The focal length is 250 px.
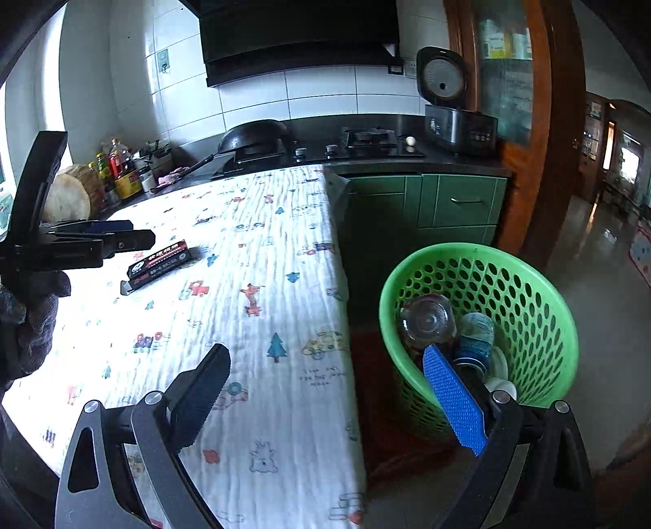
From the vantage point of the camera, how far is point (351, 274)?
0.974m

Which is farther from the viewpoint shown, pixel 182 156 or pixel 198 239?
pixel 182 156

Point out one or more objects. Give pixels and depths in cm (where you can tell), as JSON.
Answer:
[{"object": "rice cooker", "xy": [456, 106]}, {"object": "gas hob", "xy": [370, 140], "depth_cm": 85.6}, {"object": "wok", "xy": [254, 136], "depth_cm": 81.3}, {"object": "basket", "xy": [529, 293], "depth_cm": 28.2}]

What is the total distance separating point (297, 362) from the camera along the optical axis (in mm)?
200

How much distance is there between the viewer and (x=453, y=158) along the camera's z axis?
0.752 m

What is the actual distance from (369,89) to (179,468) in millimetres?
1322

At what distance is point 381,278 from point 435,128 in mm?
669

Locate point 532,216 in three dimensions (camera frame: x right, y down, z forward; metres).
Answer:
(0.785, -0.228, 0.683)

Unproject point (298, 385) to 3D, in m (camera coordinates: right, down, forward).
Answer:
(-0.020, 0.085, 0.183)

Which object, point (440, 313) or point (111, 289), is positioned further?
point (111, 289)

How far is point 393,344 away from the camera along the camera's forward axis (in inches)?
8.68

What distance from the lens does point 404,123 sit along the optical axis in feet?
3.406

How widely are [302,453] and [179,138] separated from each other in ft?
4.635

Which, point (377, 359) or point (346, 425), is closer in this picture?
point (346, 425)

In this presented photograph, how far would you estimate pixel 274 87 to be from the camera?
2.971 ft

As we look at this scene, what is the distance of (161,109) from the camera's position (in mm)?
865

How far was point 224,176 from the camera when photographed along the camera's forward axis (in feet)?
2.418

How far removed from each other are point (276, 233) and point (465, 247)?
0.287 meters
